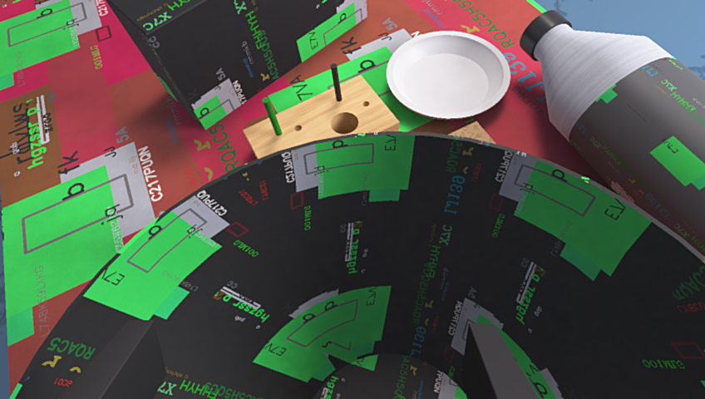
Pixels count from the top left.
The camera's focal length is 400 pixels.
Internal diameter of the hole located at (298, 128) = 0.5 cm
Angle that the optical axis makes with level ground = 60°
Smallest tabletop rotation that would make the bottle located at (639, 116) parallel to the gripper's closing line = 65°
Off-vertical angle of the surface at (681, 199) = 24°
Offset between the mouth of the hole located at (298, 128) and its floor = 0.4 cm
